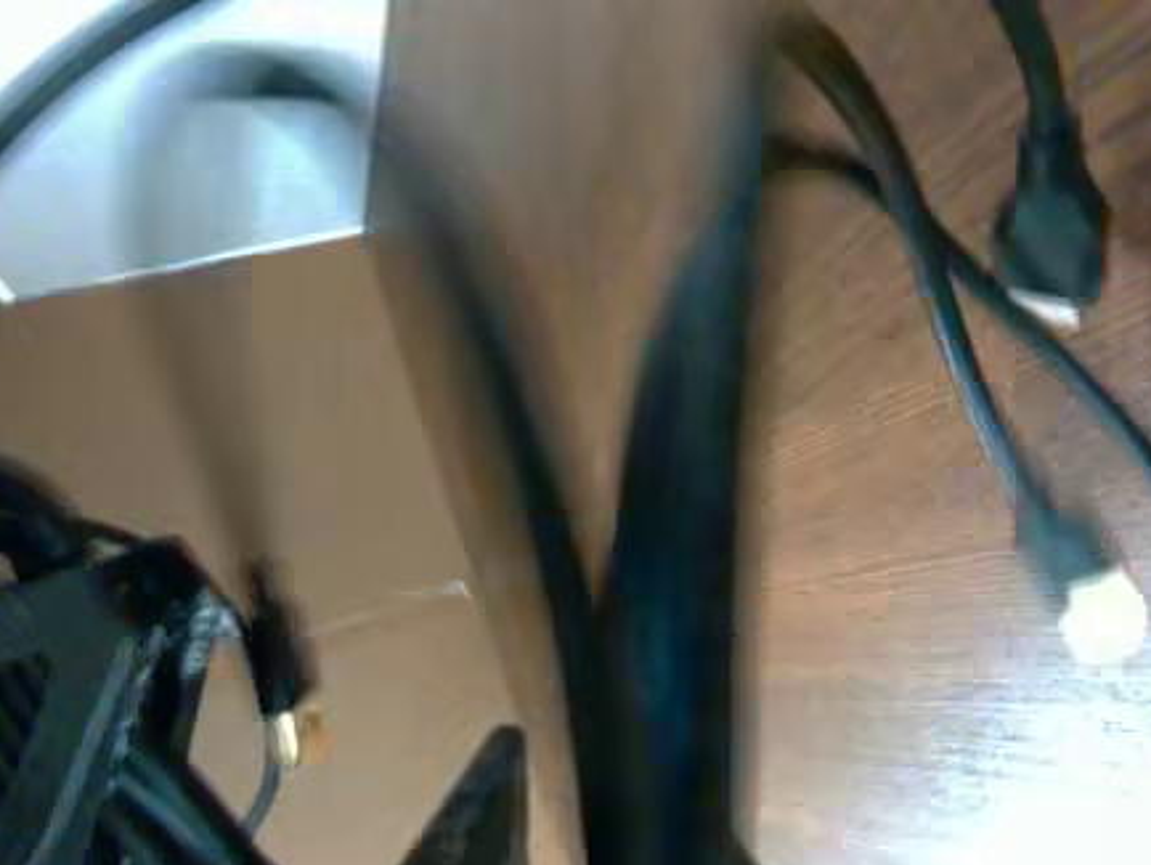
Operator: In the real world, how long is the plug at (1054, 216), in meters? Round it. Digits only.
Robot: 0.04
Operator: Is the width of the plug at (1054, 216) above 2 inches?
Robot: no
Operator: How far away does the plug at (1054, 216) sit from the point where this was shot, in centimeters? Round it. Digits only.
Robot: 19
